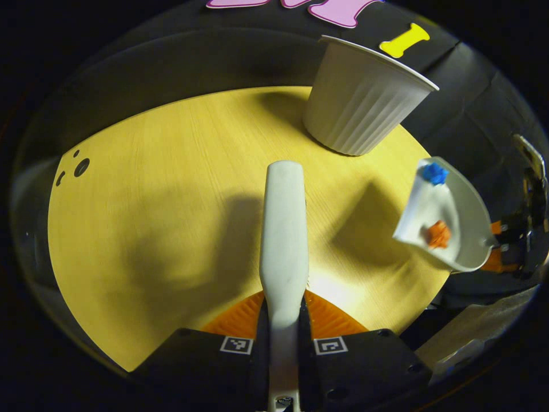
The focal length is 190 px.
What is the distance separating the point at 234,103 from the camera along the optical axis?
30.9 cm

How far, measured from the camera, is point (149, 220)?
0.19 metres

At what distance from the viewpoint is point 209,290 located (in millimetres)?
169

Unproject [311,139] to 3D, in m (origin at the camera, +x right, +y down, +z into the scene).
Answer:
(0.065, -0.133, 0.297)

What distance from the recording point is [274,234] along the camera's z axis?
0.11 metres

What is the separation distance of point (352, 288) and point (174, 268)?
215 millimetres

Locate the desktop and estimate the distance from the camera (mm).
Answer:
(156, 229), 186 mm

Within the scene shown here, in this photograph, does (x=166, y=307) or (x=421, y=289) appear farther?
(x=421, y=289)

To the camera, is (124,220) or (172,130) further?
(172,130)

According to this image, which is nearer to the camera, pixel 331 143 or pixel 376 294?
pixel 376 294

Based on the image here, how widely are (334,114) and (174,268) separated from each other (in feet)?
1.01

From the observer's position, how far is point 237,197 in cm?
22.2

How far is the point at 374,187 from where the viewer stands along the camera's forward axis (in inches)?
10.84

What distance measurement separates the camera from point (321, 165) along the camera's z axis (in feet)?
0.89

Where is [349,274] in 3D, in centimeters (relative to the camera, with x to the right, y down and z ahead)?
(9.5, 9.8, 20.3)

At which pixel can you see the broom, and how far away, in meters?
[282, 229], 0.113 meters

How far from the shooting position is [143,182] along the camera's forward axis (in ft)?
0.67

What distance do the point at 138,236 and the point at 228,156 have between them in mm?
173

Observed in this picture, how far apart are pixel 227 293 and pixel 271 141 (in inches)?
9.95
